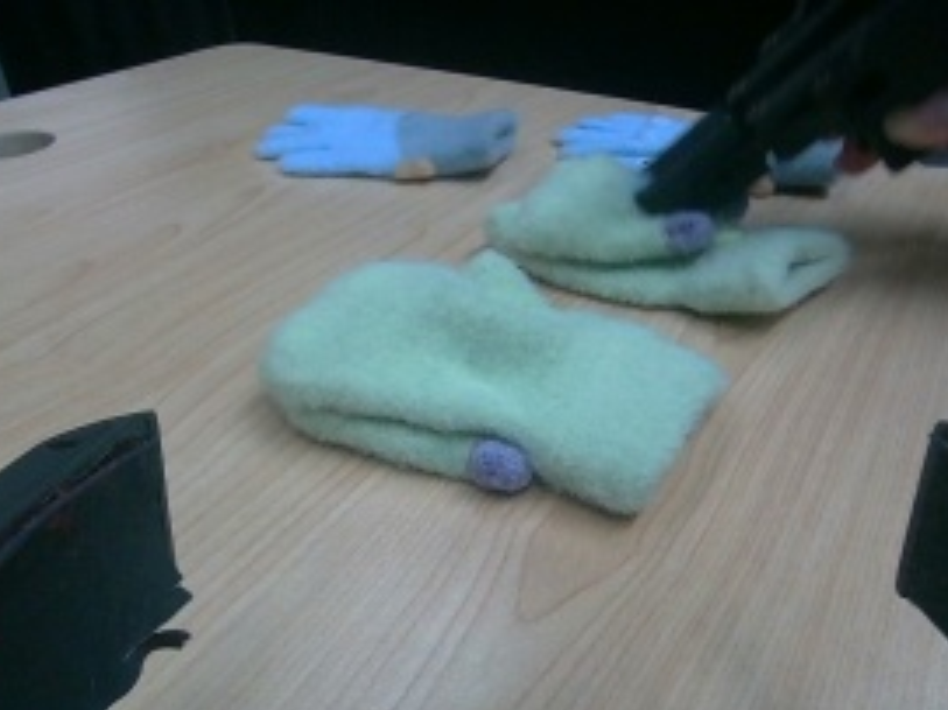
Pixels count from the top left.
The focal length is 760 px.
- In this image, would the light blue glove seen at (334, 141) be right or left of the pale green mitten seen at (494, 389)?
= left
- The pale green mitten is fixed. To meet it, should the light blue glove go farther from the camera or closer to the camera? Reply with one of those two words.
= closer
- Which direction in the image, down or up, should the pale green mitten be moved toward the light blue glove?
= up
